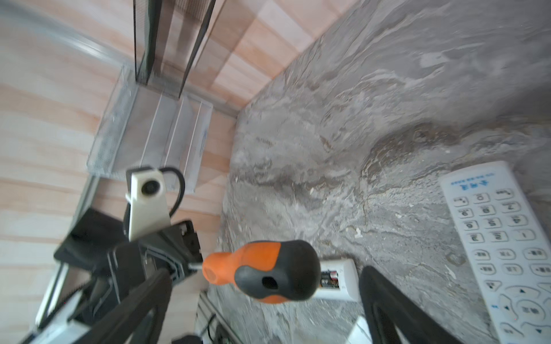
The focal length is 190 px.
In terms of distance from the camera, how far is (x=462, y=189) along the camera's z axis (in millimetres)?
188

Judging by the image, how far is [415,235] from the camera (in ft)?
0.747

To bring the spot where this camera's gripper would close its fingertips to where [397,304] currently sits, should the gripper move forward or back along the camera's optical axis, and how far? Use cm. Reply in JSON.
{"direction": "back", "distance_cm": 2.5}

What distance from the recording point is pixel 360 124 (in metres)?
0.327

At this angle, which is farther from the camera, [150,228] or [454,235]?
[150,228]

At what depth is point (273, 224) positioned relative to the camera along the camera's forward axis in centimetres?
46.3

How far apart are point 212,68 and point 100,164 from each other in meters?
0.473

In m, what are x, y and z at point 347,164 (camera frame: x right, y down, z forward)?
(0.146, -0.008, 0.330)

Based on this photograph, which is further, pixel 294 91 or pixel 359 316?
pixel 294 91

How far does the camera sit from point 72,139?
62.1 cm

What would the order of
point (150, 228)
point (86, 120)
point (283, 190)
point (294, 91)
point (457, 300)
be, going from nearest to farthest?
point (457, 300), point (150, 228), point (283, 190), point (294, 91), point (86, 120)

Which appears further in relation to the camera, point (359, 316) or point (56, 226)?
point (56, 226)

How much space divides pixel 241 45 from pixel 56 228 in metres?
0.761

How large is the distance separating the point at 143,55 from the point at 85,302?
51.5 centimetres

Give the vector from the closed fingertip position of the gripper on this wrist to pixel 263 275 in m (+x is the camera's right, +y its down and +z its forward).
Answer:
(0.001, 0.000, 0.002)

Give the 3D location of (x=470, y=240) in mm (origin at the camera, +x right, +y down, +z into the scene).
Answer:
(190, 61, 176)

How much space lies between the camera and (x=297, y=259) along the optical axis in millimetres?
91

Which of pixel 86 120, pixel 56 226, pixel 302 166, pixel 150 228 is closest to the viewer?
pixel 150 228

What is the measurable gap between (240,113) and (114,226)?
2.197 feet

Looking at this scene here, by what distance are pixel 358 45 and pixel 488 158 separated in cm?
28.0

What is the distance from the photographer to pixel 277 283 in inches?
3.75

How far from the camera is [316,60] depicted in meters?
0.474

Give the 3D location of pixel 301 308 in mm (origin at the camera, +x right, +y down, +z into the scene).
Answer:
(68, 233, 341)

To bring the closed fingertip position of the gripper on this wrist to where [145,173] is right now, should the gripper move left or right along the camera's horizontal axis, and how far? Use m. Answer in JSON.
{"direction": "left", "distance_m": 0.140}

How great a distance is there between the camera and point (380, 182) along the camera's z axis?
27.6cm

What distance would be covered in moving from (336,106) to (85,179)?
0.771 m

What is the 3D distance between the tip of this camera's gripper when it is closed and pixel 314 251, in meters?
0.029
